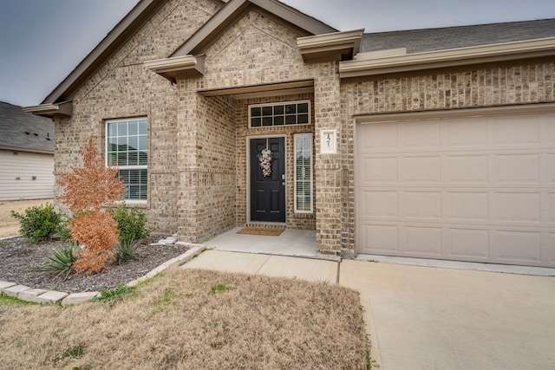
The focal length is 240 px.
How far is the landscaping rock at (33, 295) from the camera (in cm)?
282.4
